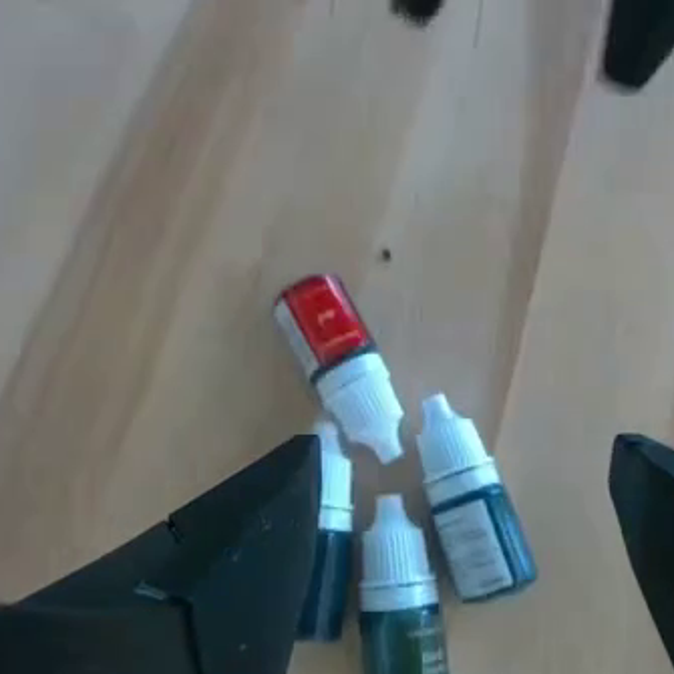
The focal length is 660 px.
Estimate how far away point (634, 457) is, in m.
0.098
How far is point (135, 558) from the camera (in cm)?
6.5
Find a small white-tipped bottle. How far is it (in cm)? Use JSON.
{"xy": [473, 514], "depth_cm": 14.9}
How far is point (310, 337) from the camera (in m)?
0.157
